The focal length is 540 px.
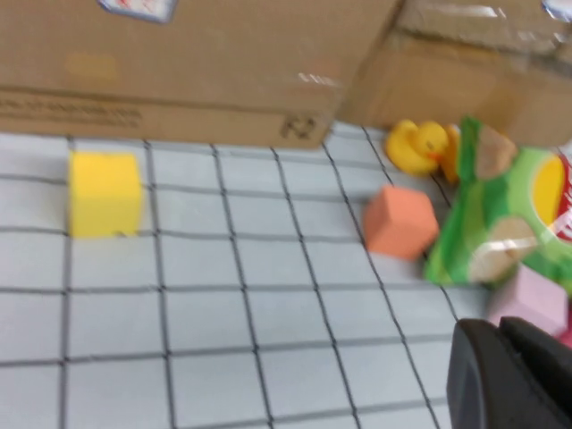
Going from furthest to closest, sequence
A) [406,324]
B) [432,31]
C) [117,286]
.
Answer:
[432,31]
[406,324]
[117,286]

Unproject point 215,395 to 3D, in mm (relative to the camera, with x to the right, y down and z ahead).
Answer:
(-34, 88, 275)

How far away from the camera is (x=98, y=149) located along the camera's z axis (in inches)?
14.21

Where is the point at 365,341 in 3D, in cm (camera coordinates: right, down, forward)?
(5.1, 7.3, 32.9)

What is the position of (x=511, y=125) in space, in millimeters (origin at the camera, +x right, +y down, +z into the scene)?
(224, -94, 533)

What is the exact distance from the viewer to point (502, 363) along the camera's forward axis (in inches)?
3.58

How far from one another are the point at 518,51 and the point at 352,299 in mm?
260

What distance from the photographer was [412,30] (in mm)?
408

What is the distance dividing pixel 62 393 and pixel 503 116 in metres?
0.449

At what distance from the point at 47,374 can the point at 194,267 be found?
3.90 inches

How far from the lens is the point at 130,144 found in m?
0.373

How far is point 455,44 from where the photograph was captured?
1.411 feet

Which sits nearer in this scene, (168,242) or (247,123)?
(168,242)

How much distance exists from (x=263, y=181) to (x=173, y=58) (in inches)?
4.24

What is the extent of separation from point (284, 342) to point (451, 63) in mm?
279

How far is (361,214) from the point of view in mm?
404

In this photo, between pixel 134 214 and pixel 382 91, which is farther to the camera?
pixel 382 91

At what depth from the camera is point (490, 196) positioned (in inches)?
14.28

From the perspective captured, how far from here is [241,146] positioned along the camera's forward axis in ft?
1.342

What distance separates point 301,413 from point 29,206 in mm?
192

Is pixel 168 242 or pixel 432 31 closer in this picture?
pixel 168 242

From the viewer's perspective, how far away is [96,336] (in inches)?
10.79

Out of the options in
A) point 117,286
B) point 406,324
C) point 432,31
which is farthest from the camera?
point 432,31
